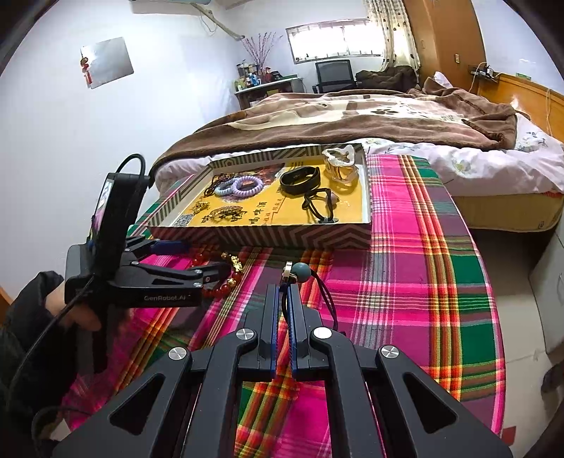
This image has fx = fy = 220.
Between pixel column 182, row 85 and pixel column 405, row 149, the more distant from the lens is pixel column 182, row 85.
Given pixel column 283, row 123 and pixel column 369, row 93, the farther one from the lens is pixel column 369, row 93.
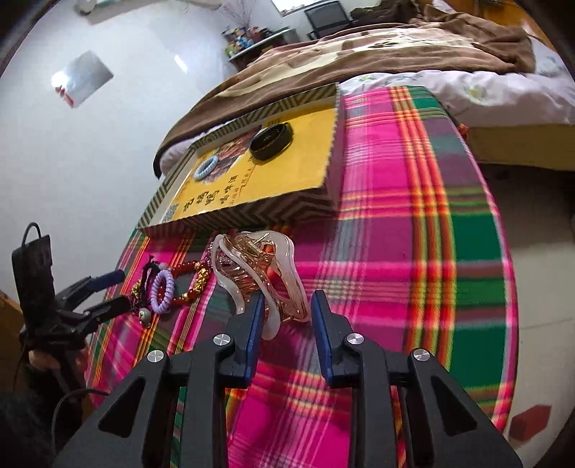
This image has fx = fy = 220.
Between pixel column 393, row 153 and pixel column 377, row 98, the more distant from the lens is pixel column 377, row 98.
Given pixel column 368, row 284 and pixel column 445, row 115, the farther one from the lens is pixel column 445, row 115.
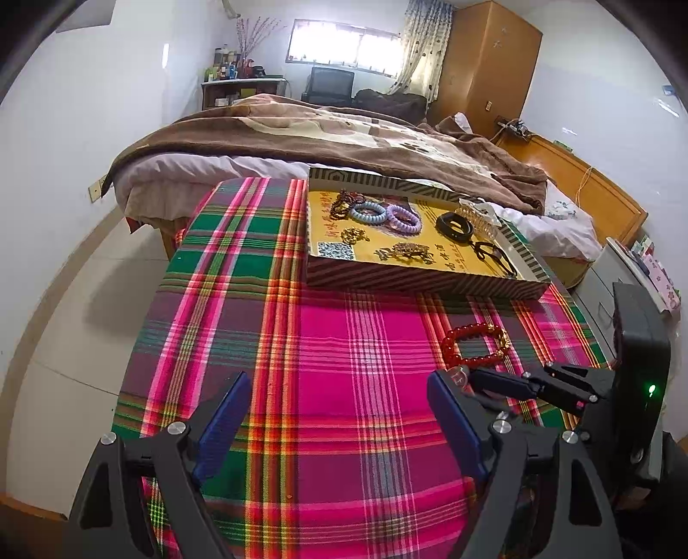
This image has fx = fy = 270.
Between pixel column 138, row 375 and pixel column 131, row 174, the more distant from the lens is pixel column 131, row 174.
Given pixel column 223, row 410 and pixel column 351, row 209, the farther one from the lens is pixel column 351, row 209.
